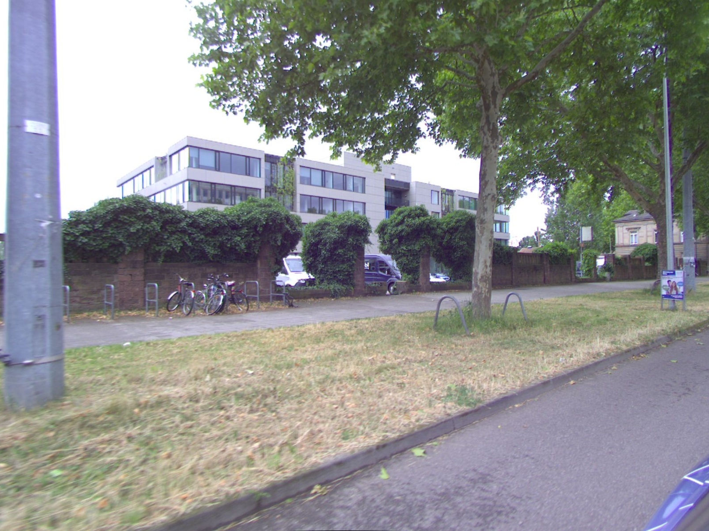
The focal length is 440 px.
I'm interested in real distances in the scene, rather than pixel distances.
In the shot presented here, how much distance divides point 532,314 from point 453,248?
1403cm

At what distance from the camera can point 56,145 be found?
4.53 m

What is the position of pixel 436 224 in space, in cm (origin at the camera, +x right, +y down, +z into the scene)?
(427, -207, 2297)

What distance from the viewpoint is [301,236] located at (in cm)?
2022

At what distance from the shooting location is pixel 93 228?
495 inches

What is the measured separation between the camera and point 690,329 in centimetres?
976

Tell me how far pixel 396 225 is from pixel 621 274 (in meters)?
31.0

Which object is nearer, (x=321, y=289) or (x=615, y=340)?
(x=615, y=340)

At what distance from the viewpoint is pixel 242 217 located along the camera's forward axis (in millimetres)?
15467

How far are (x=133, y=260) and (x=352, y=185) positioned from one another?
179 feet

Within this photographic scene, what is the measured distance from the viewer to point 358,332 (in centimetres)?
914

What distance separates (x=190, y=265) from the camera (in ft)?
47.7

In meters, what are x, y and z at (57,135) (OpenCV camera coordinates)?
(-3.12, -1.31, 4.53)

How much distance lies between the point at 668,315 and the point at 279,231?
12.2 metres

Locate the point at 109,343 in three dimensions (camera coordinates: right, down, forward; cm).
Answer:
(-437, 134, 776)

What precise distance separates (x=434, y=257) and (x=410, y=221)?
453cm

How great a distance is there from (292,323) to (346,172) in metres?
56.0

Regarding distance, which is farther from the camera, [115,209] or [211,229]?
[211,229]

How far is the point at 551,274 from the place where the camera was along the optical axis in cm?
3258

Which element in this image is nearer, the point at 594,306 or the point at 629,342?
the point at 629,342

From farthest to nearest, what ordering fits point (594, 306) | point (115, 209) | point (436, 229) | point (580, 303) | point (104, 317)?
point (436, 229), point (580, 303), point (594, 306), point (115, 209), point (104, 317)

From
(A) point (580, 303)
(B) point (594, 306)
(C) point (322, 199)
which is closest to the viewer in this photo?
(B) point (594, 306)

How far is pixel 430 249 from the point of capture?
2287 centimetres
